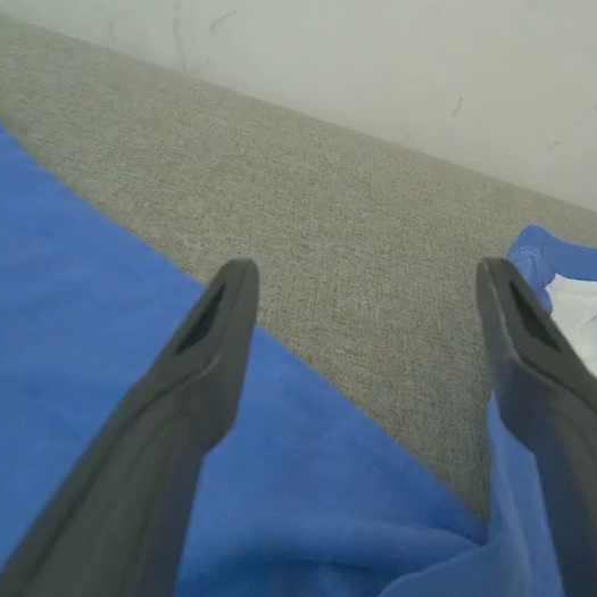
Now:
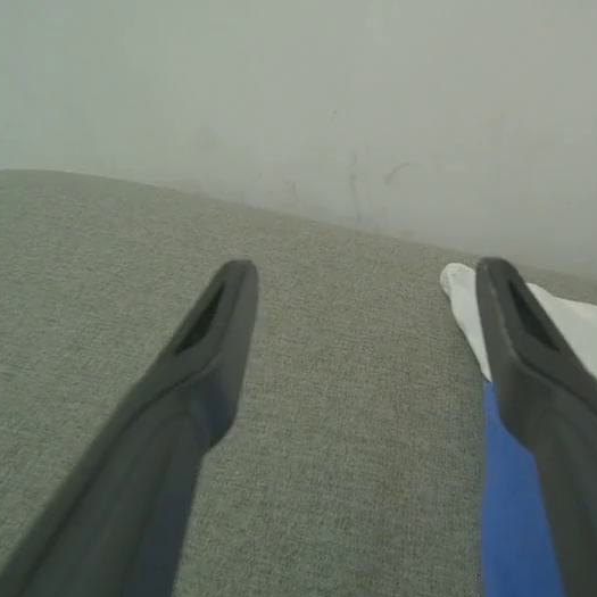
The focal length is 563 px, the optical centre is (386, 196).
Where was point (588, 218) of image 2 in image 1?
[408, 90]
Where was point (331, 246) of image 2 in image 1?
[125, 69]
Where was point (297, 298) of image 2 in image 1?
[70, 105]
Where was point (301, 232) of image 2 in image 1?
[96, 53]
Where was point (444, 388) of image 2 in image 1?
[199, 190]
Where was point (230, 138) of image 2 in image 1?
out of view
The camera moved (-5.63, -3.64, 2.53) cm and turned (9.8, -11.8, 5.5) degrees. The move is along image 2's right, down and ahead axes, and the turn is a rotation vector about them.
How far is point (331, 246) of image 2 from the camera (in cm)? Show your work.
Match in image 1: (125, 69)
Lens distortion: small
Corrected for the turn = (125, 69) rotated by (-9.8, 11.8, -5.5) degrees = (253, 191)
Shift in x = 253 - 331 = -78 px
Pixels from centre = 253 - 386 = -133 px
Depth = (focal length * move right - pixels from centre * move ahead) / shift = (563 * (-5.63) - (-133) * 2.53) / (-78) = (-3169.69 - (-336.49)) / (-78) = -2833.2 / (-78) = 36.3 cm
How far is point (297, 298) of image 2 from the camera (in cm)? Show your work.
Match in image 1: (70, 105)
Lens distortion: small
Corrected for the turn = (70, 105) rotated by (-9.8, 11.8, -5.5) degrees = (208, 228)
Shift in x = 208 - 297 = -89 px
Pixels from centre = 208 - 386 = -178 px
Depth = (focal length * move right - pixels from centre * move ahead) / shift = (563 * (-5.63) - (-178) * 2.53) / (-89) = (-3169.69 - (-450.34)) / (-89) = -2719.35 / (-89) = 30.6 cm
